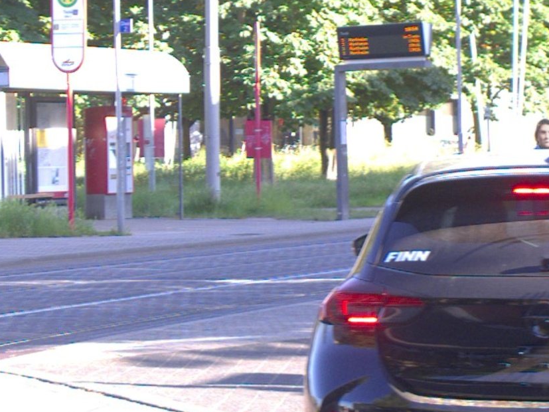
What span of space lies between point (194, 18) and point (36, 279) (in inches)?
1150

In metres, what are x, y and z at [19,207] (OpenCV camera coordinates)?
(-3.68, 0.03, 32.71)

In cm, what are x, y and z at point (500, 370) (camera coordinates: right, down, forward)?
(71, 51, 721)

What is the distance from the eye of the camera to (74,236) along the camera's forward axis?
30.7m

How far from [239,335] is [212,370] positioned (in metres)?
1.93

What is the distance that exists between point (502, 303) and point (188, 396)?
20.4ft

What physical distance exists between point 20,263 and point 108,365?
11700 millimetres

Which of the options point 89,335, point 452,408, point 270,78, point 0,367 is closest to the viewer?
point 452,408

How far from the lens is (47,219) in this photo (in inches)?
1283

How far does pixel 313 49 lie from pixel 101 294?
3187cm

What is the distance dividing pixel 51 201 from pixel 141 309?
13239 millimetres

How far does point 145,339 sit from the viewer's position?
54.9 feet

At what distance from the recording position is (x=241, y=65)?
53.3 meters

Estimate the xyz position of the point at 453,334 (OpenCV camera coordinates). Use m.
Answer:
(0.57, 0.41, 7.32)

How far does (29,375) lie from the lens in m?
14.4

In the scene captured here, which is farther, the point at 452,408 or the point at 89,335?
the point at 89,335

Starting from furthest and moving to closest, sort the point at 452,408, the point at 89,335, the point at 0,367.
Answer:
the point at 89,335
the point at 0,367
the point at 452,408

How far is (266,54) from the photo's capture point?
52471mm

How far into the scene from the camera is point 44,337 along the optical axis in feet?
56.7

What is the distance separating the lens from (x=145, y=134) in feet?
134

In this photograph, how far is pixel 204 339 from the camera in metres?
16.5

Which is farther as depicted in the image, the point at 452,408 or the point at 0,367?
the point at 0,367

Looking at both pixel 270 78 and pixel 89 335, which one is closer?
pixel 89 335
